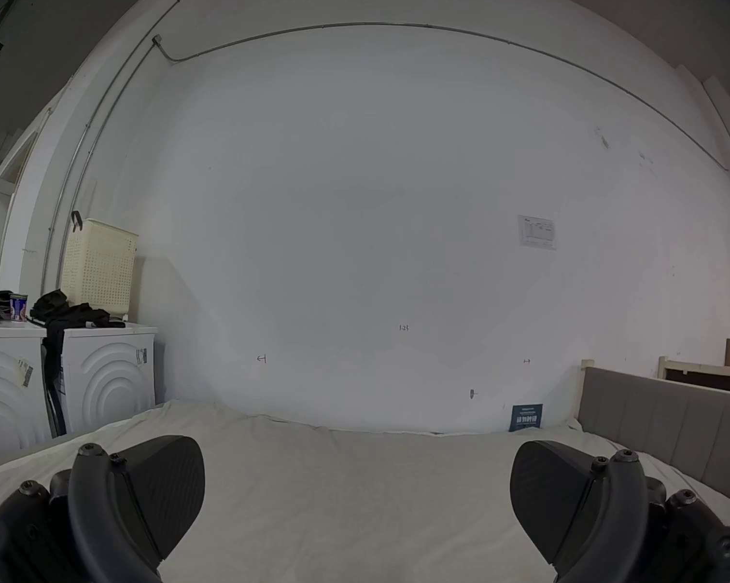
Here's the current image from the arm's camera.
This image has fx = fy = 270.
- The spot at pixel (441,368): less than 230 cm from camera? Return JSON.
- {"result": true}
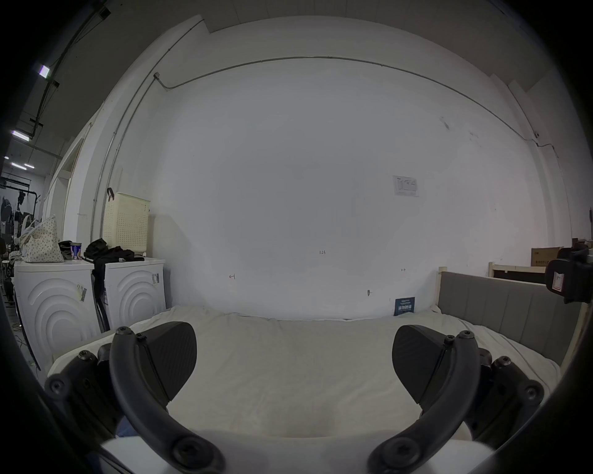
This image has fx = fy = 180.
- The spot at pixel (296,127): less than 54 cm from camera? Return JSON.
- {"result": false}
